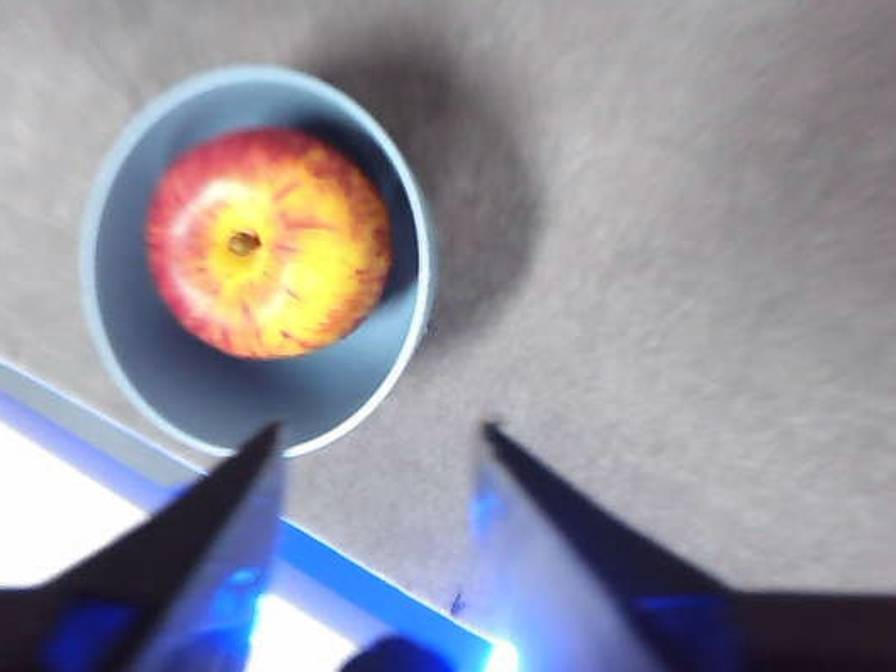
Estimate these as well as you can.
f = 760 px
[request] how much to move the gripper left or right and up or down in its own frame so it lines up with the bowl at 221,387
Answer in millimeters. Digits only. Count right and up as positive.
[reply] (-59, -59)
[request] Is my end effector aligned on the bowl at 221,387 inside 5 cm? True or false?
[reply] false
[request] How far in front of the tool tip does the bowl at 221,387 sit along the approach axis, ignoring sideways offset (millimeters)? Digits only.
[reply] 129
